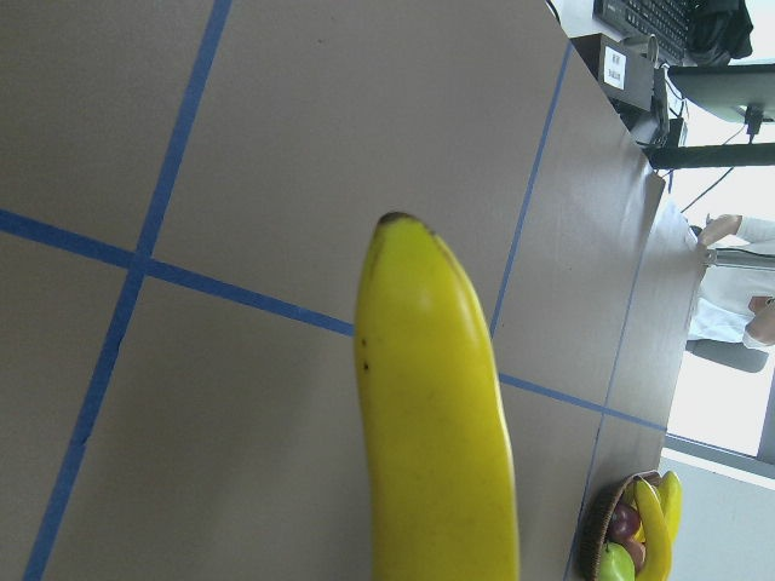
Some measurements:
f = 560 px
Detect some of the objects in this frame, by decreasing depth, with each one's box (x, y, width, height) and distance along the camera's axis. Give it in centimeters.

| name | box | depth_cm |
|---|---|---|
| yellow banana | [658, 471, 24, 72] | 97.3 |
| brown fruit basket | [578, 471, 83, 110] | 90.7 |
| yellow banana | [635, 479, 37, 102] | 88.4 |
| yellow banana | [354, 213, 165, 368] | 13.3 |

